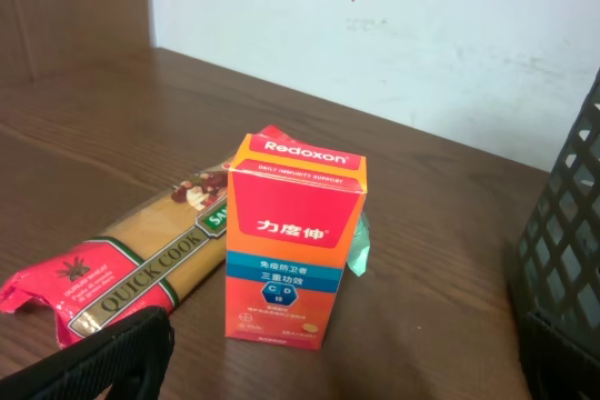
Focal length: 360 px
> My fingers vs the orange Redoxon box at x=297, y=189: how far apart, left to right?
Left 2.3 centimetres.
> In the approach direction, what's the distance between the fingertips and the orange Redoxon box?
9.1 centimetres.
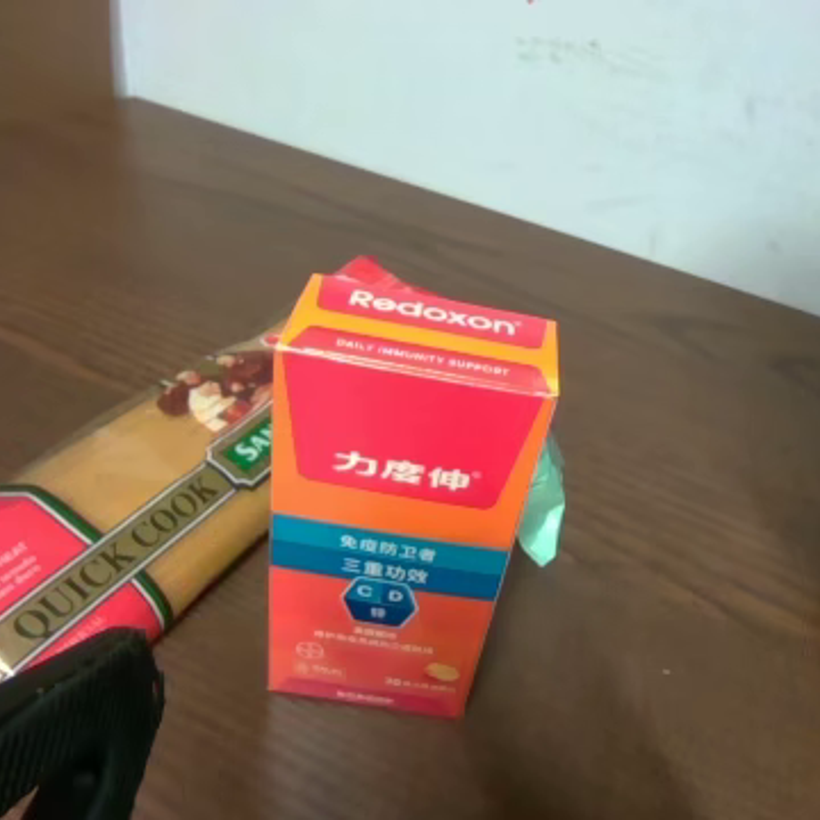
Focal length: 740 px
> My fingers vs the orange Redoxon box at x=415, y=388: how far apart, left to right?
Left 2.3 centimetres.
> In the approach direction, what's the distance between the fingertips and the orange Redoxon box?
9.1 centimetres.
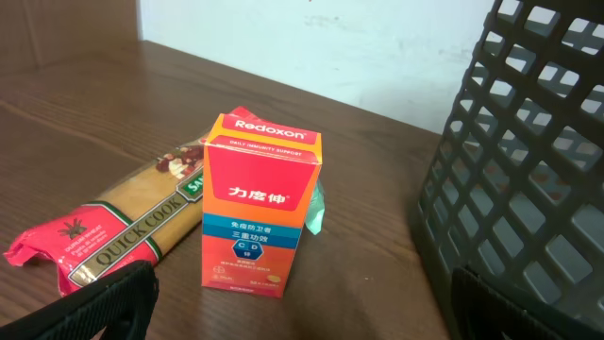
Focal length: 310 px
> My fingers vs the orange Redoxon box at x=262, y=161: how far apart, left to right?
Left 2.3 centimetres.
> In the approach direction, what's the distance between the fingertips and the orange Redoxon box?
9.1 centimetres.
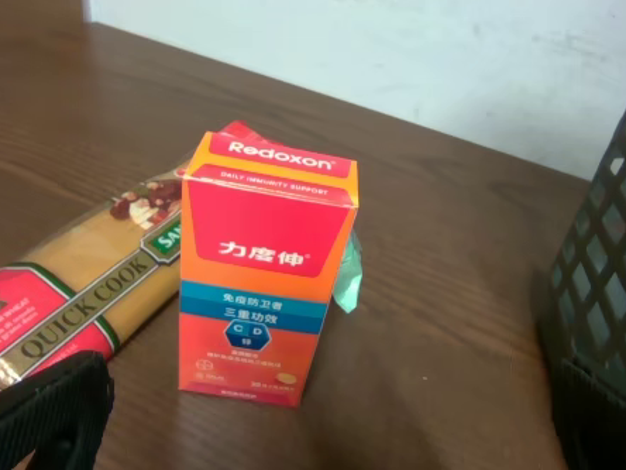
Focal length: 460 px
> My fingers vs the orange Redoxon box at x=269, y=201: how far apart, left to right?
Left 2.3 centimetres.
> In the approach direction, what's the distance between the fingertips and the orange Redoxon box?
9.1 centimetres.
